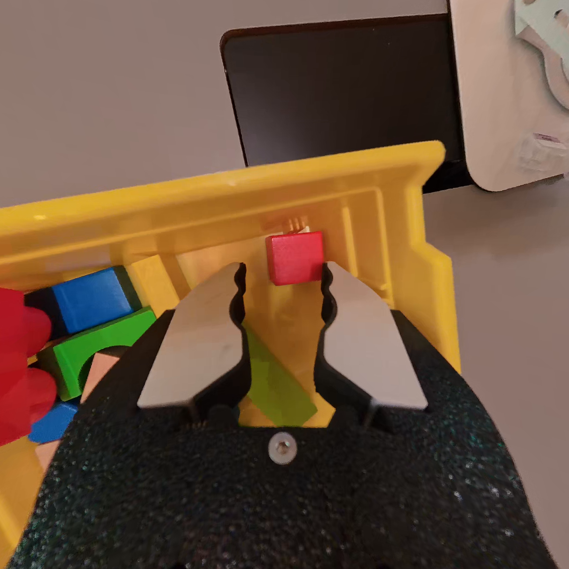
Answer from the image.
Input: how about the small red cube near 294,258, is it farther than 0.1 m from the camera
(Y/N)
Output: Y
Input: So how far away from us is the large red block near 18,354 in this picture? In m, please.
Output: 0.104 m
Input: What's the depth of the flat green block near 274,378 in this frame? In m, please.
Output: 0.166 m
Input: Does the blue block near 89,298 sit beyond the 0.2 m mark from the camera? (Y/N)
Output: N
